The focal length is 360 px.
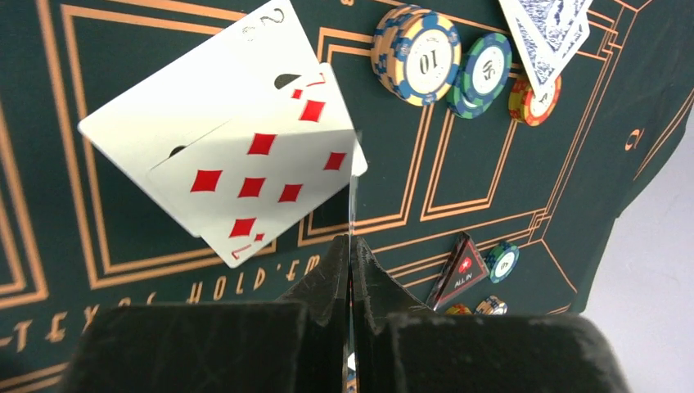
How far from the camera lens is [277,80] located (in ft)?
0.481

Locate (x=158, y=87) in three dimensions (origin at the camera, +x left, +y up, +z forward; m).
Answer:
(0.069, 0.040, 0.124)

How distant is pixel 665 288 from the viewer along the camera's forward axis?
47.8cm

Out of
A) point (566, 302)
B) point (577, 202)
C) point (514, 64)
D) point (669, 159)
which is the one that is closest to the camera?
point (514, 64)

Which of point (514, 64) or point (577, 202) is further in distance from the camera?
point (577, 202)

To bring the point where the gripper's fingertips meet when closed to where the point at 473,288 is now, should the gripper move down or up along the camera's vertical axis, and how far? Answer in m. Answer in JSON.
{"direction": "down", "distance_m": 0.056}

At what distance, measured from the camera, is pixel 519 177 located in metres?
0.295

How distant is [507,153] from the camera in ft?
0.885

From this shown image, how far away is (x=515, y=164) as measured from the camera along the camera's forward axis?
0.283 meters

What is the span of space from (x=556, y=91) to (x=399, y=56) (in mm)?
153

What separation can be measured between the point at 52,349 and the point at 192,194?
0.272 ft

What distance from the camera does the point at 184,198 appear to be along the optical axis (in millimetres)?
146

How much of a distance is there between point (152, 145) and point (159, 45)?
3.5 cm

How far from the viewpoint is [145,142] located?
129 mm

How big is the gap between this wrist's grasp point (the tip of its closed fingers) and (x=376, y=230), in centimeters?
7.6

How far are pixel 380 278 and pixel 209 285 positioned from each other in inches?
4.23

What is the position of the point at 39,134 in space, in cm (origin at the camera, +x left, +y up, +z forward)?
(10.0, 2.1, 11.1)

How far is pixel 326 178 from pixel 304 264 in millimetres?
52

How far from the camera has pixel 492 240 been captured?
1.029 feet

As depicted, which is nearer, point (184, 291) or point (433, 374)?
point (433, 374)

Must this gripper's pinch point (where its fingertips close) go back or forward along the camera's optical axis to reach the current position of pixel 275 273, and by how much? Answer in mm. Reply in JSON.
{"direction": "forward", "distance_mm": 42}

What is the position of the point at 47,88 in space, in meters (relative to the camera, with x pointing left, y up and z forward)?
(0.094, 0.035, 0.108)

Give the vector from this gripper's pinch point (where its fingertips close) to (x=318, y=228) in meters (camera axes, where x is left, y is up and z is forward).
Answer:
(0.017, 0.011, 0.046)

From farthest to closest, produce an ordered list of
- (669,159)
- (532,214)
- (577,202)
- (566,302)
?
(566,302)
(669,159)
(577,202)
(532,214)

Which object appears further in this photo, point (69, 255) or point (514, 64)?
point (514, 64)

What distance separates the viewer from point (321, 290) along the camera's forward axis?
0.291 feet

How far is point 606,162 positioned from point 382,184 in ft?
1.053
